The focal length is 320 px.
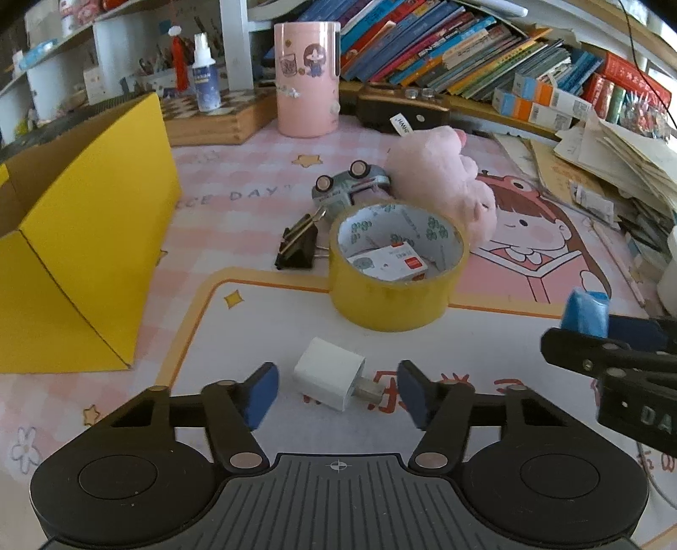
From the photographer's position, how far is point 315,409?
15.9 cm

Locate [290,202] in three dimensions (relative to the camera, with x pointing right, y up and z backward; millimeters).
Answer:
(-47, 83, -281)

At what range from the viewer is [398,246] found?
8.68 inches

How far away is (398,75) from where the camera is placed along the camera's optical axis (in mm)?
456

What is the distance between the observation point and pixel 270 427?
15.1cm

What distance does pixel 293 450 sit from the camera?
144 mm

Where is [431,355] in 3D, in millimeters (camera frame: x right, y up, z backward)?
(54, -38, -181)

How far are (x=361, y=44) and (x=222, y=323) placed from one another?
516 mm

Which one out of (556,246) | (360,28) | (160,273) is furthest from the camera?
(360,28)

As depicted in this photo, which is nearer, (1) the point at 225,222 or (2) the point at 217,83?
(1) the point at 225,222

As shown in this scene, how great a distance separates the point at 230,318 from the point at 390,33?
0.521 m

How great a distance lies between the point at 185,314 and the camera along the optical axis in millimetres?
196

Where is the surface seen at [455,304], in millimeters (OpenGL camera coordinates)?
(78, -9, -206)

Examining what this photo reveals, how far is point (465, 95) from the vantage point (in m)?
0.454

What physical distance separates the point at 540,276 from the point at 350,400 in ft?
0.616

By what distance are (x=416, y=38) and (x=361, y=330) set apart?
507mm

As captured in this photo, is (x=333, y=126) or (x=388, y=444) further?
(x=333, y=126)

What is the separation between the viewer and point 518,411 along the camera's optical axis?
0.075 metres

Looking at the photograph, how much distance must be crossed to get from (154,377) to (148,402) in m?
0.103

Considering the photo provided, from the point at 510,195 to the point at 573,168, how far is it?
0.194 m

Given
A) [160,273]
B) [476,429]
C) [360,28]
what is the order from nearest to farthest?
1. [476,429]
2. [160,273]
3. [360,28]

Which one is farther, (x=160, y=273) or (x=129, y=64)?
(x=129, y=64)

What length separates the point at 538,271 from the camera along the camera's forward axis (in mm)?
231
